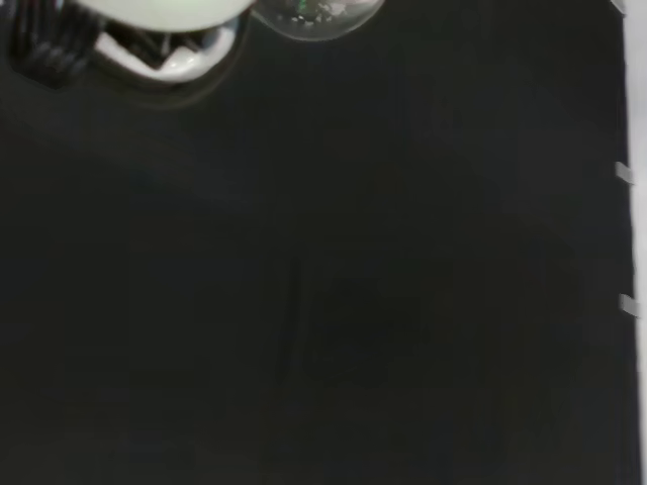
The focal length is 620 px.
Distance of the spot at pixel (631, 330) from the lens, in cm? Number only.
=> 70.9
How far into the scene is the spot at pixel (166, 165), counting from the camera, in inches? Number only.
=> 13.8
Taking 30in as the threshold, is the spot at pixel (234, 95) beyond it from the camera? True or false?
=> False
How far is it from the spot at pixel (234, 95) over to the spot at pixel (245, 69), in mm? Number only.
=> 22
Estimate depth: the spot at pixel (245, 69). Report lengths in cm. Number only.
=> 40.0
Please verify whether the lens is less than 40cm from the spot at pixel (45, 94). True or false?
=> True
